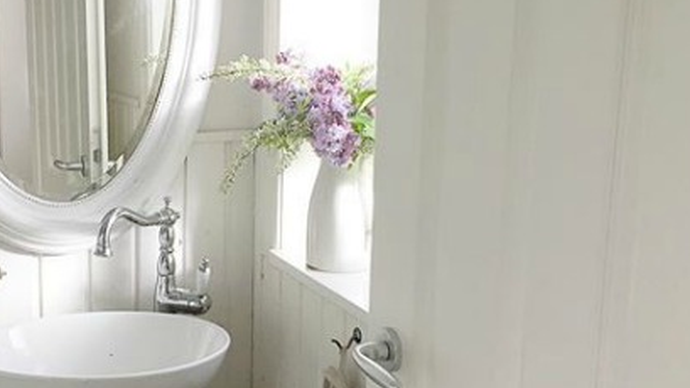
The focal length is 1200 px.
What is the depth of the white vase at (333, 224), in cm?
196.3
